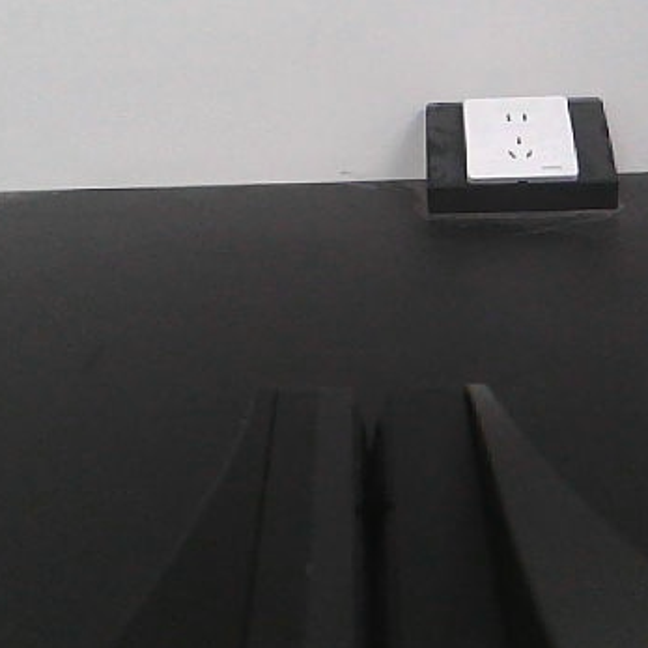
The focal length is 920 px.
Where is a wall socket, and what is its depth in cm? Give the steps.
Pixel: (518, 135)
Edges: (466, 141), (572, 137)
Size in the image = √((572 - 466)² + (141 - 137)²) = 106 px
Physical size ≈ 8.3 cm
Distance from the camera = focal length · physical size / size in the image = 920 · 8.3 / 106 = 72.0 cm
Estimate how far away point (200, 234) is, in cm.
69.6
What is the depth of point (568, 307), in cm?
55.7
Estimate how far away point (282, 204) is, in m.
0.749
